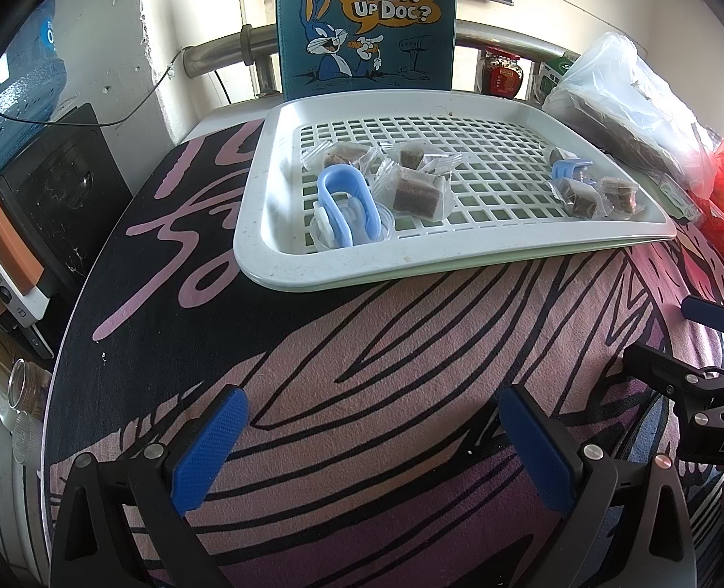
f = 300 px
Q: Which is the closer of the two, the point at (610, 210) or the point at (358, 507)?
1. the point at (610, 210)
2. the point at (358, 507)
A: 2
Q: How far is the point at (200, 318) from where the picture was taken?
1. 26.3 cm
2. 13.7 cm
3. 50.6 cm
A: 2
Q: Depth-wise, which is further back, the point at (290, 493) or the point at (600, 194)?
1. the point at (600, 194)
2. the point at (290, 493)
A: 1
Q: Ranking the point at (538, 512) and the point at (123, 260) by distance from the camera, which comes out farther?
1. the point at (123, 260)
2. the point at (538, 512)
A: 1
Q: Distance, the point at (358, 507) to the point at (538, 512)?
1. 7.0 cm
2. 14.8 cm
3. 4.8 cm
4. 10.2 cm
A: 1
